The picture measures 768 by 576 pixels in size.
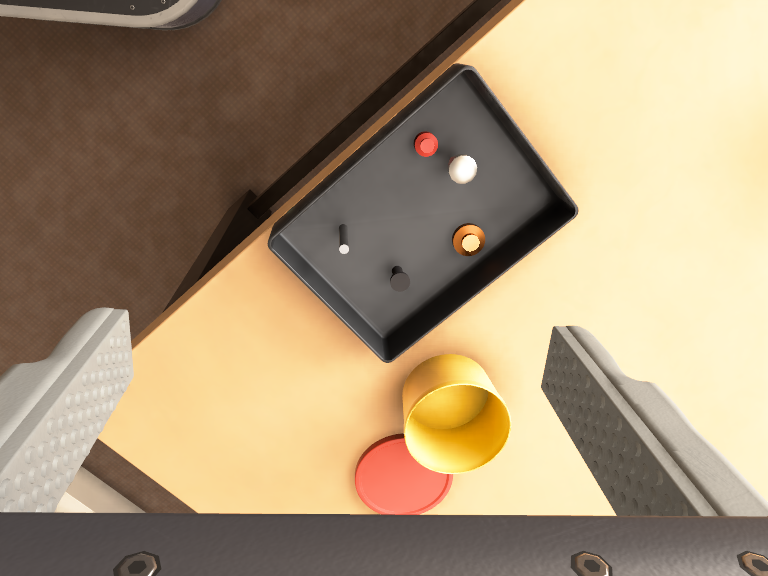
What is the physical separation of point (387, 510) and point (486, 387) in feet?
0.714

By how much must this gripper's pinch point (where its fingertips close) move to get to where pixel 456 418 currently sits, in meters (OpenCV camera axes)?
(0.087, 0.122, 0.481)

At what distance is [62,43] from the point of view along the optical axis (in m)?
1.199

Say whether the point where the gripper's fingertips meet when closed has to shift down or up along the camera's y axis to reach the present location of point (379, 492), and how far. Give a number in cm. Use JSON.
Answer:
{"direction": "down", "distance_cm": 20.9}

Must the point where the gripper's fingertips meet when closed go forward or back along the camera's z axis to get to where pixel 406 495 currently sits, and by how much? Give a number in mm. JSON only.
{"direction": "forward", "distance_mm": 508}

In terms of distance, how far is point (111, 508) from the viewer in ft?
5.123

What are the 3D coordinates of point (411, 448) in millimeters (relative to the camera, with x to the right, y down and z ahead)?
(27, 155, 583)

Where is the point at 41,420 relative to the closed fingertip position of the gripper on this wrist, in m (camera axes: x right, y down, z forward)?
(-0.051, 0.007, -0.054)

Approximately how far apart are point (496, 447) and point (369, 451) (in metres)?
0.137

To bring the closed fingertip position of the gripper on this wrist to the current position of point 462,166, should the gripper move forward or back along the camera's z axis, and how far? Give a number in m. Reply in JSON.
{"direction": "forward", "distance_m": 0.336}

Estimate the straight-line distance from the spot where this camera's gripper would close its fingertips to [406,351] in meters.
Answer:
0.452

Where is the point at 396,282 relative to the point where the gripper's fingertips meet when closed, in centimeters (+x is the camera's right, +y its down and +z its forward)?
(2.2, -2.2, 38.2)

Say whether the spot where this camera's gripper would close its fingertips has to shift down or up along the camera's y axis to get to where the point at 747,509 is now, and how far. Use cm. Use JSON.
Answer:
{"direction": "down", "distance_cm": 2.0}

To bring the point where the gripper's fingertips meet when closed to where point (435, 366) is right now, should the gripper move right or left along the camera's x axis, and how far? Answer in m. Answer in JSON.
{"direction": "right", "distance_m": 0.061}

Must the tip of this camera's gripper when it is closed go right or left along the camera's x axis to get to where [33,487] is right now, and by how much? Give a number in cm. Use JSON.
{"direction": "left", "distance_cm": 5.1}

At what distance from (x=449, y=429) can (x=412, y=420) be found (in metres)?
0.045

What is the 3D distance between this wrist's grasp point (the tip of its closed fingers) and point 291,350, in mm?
447

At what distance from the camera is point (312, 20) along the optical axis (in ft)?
3.992

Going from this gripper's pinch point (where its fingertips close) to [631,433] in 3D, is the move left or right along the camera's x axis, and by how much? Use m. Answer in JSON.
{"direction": "right", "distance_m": 0.060}

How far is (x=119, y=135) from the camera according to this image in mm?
1272
